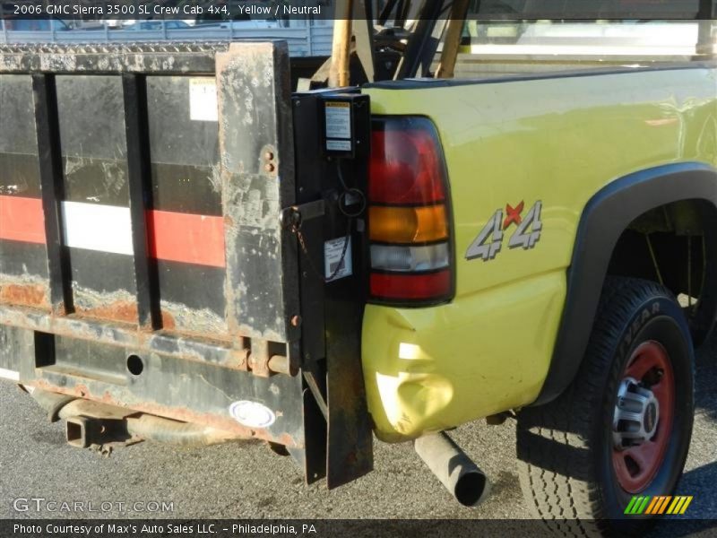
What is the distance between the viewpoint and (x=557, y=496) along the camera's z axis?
10.3ft

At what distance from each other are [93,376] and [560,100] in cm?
168

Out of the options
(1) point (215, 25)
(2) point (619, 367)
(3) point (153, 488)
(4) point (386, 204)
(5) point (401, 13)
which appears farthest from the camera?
(1) point (215, 25)

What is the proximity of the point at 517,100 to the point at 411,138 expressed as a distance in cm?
46

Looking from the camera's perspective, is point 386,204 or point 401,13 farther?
point 401,13

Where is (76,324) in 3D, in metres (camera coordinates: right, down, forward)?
(-0.84, 0.16, 2.77)

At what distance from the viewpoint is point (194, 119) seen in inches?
98.9

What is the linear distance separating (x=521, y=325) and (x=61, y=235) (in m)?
1.41

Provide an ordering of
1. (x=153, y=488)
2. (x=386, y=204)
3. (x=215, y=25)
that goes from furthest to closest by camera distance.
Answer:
1. (x=215, y=25)
2. (x=153, y=488)
3. (x=386, y=204)

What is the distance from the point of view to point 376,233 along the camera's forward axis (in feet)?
8.31

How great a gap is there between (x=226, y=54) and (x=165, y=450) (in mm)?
2312

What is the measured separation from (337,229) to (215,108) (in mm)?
456

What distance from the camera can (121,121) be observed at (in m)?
2.62

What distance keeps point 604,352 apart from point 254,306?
1.26m

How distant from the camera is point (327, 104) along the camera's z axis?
243 cm

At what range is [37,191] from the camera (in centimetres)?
284

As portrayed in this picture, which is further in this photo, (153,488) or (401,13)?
(401,13)

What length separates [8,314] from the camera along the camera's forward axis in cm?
289

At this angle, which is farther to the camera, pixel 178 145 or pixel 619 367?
pixel 619 367

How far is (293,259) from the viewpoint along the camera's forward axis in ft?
7.82

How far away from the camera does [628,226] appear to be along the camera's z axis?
342cm

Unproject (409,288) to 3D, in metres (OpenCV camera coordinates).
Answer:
(0.14, 0.05, 2.52)

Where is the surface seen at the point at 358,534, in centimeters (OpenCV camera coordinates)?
(0, 98, 343)
